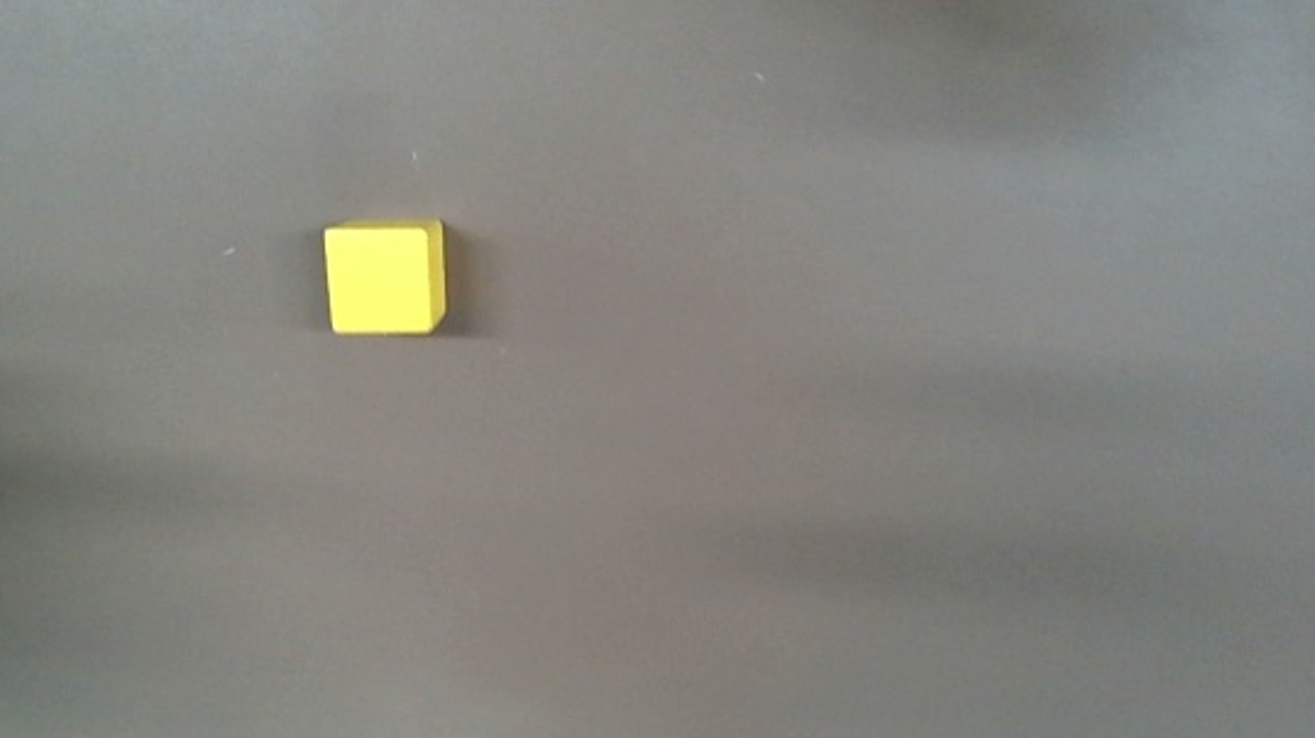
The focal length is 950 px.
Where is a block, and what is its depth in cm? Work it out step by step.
Pixel: (384, 262)
Endpoints: (329, 280), (443, 276)
Size in pixels = sqrt((443 - 329)^2 + (280 - 276)^2) = 114 px
Physical size: about 5.5 cm
Depth = focal length * physical size / size in pixels = 950 * 5.5 / 114 = 45.8 cm
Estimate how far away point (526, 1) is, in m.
0.452
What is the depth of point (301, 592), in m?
0.564
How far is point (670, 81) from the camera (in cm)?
46.0
